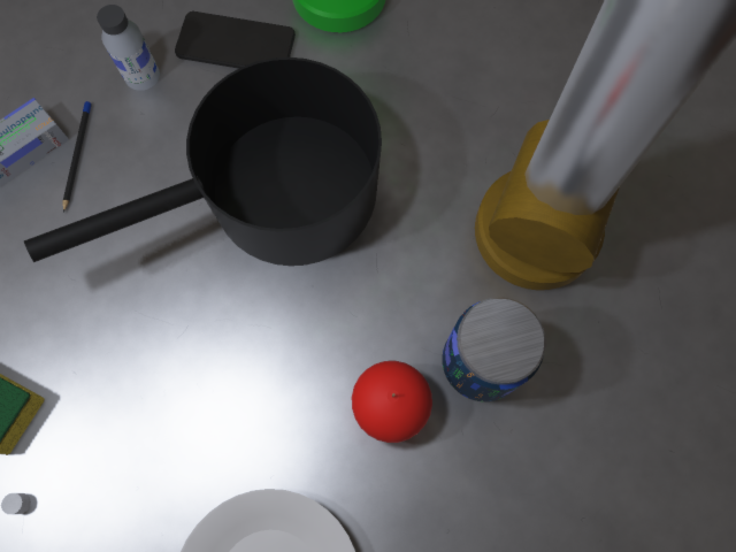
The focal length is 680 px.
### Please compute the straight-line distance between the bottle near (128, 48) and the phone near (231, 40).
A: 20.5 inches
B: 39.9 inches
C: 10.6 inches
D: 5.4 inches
D: 5.4 inches

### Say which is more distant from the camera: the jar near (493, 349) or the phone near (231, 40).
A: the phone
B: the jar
A: the phone

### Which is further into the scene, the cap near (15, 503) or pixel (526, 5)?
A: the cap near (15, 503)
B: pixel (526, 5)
B: pixel (526, 5)

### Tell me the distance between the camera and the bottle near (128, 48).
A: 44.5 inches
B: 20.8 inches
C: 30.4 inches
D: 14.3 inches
C: 30.4 inches

